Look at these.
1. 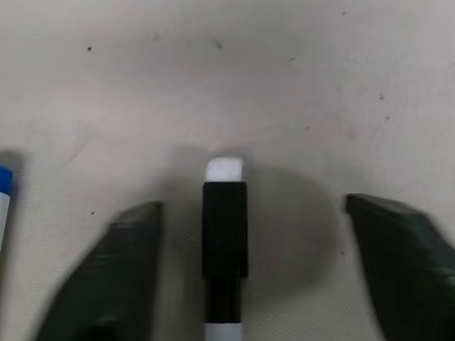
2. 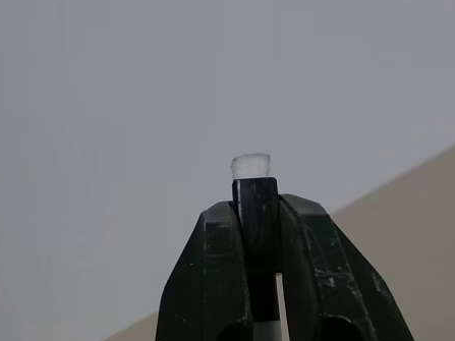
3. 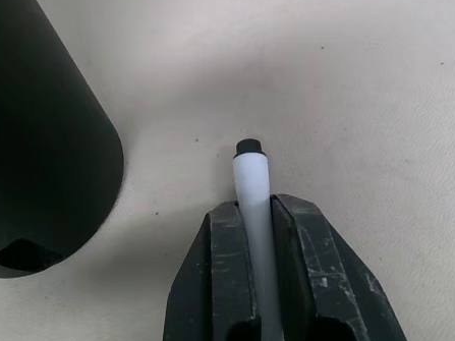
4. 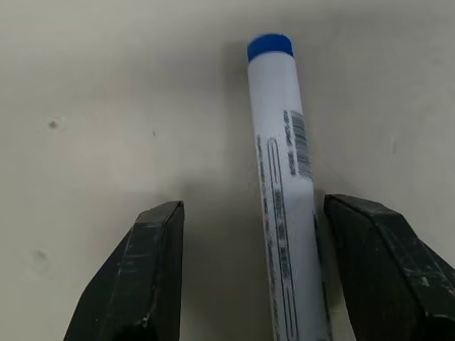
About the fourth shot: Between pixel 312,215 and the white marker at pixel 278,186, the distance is 11 mm.
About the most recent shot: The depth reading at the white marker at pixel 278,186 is 102 mm.
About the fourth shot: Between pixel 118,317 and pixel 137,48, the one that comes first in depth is pixel 118,317.
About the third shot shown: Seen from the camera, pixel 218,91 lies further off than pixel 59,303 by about 25 mm.
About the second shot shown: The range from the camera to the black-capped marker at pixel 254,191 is 95 mm.
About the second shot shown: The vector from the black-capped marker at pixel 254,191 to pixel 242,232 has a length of 10 mm.
